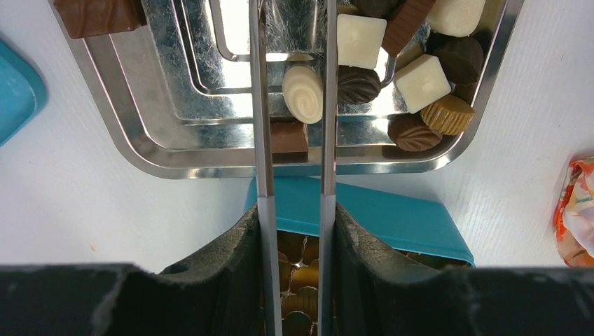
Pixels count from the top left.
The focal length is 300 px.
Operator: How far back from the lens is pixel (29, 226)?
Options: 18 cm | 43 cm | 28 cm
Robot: 28 cm
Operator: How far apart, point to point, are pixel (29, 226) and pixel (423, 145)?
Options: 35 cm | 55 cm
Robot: 35 cm
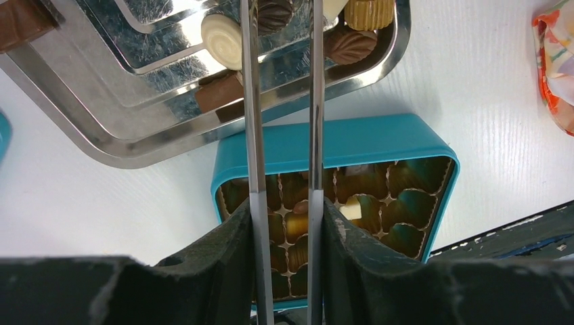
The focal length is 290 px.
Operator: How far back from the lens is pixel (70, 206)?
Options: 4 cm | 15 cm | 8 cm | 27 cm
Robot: 27 cm
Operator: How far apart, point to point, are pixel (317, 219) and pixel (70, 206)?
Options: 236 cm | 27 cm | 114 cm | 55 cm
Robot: 27 cm
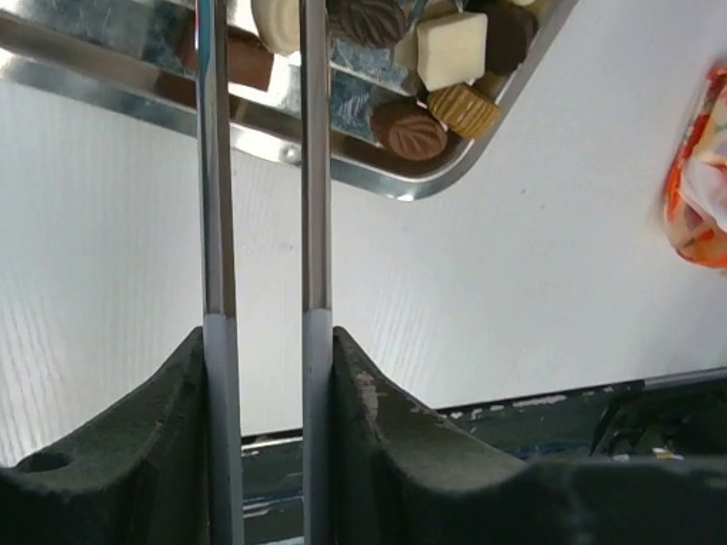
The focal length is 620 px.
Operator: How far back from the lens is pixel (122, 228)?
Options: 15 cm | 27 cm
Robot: 27 cm
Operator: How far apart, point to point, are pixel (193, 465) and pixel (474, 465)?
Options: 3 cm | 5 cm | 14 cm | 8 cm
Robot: 5 cm
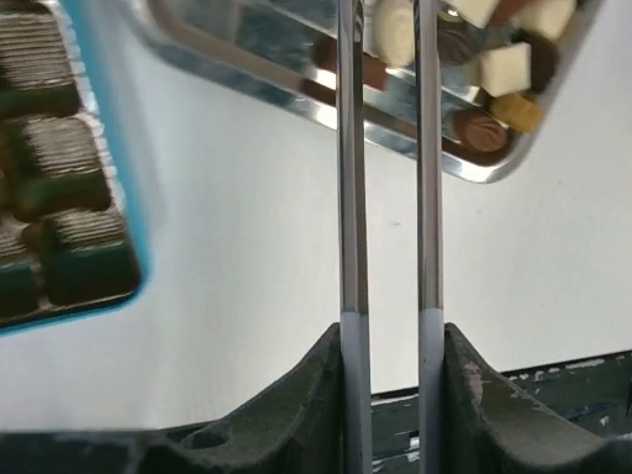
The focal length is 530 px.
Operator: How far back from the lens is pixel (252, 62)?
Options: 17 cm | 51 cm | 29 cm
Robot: 29 cm
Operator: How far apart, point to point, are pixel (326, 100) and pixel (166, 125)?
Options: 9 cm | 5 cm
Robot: 9 cm
